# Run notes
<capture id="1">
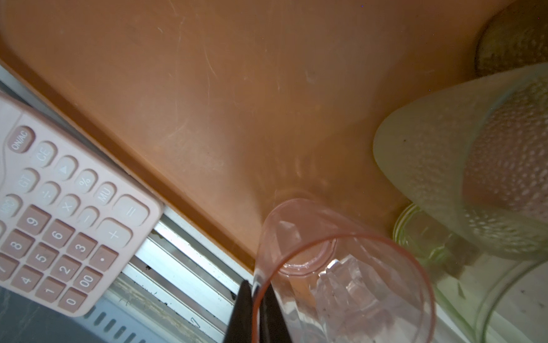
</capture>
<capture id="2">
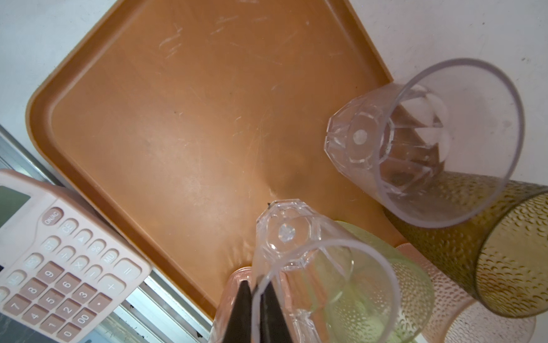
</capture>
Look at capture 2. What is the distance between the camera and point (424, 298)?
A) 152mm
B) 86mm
A
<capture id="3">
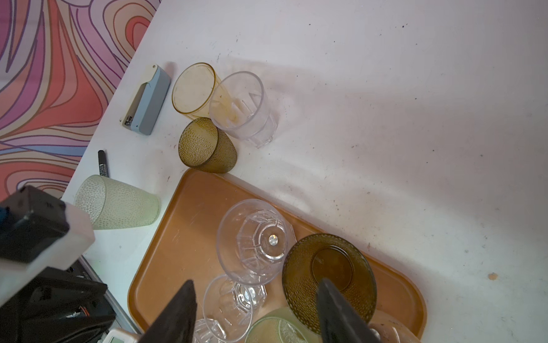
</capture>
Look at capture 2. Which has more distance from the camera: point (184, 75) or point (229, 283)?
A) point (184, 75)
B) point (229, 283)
B
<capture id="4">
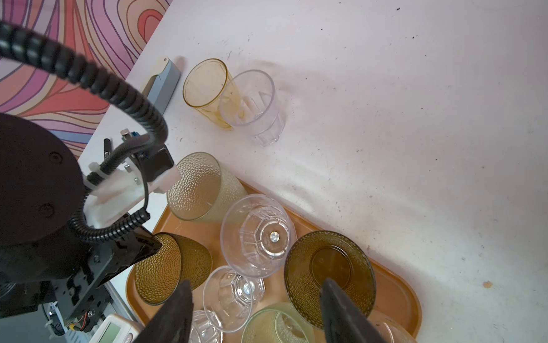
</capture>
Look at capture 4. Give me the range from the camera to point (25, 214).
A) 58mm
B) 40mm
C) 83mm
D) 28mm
C
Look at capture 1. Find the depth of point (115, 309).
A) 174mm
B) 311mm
A
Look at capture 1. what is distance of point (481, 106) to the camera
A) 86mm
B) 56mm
A
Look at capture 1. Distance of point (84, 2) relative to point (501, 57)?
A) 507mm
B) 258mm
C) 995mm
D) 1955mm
B
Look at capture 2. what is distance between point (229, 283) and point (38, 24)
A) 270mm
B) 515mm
A
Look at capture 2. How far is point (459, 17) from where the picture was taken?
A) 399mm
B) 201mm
B
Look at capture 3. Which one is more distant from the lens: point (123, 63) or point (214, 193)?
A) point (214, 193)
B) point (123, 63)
B
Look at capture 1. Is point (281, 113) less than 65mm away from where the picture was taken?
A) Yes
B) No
B
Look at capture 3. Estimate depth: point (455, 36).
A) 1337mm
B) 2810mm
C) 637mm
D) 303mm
D
